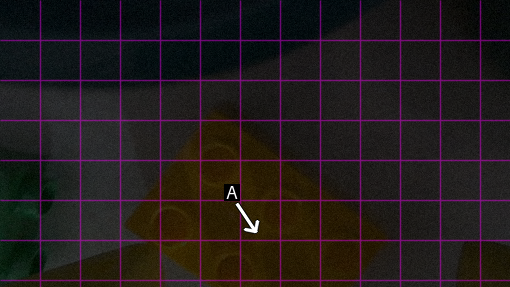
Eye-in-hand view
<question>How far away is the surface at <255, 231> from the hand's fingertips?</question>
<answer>0.6 inches</answer>
